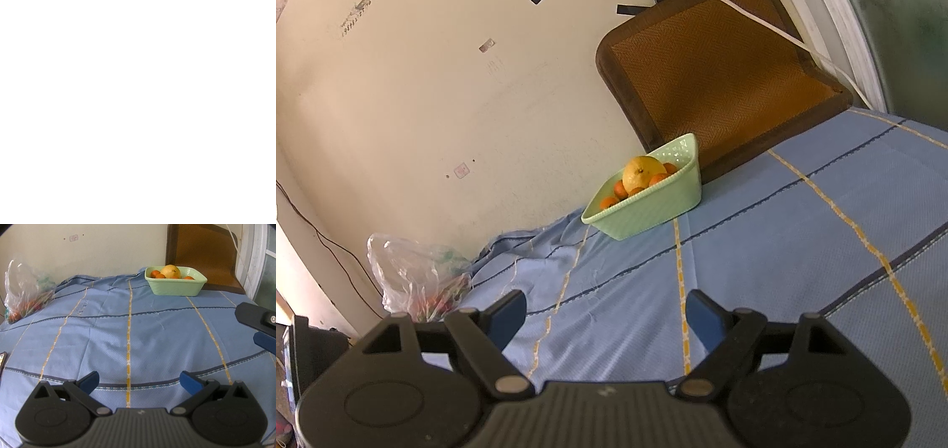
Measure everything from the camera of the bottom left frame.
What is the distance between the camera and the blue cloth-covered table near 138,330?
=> 23.1 centimetres
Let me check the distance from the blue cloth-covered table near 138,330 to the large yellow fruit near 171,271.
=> 23.5 centimetres
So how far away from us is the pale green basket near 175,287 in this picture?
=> 30.2 centimetres
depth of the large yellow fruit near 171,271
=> 33.3 centimetres
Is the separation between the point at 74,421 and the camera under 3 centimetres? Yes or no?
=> no
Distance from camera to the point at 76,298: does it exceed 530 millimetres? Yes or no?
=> no
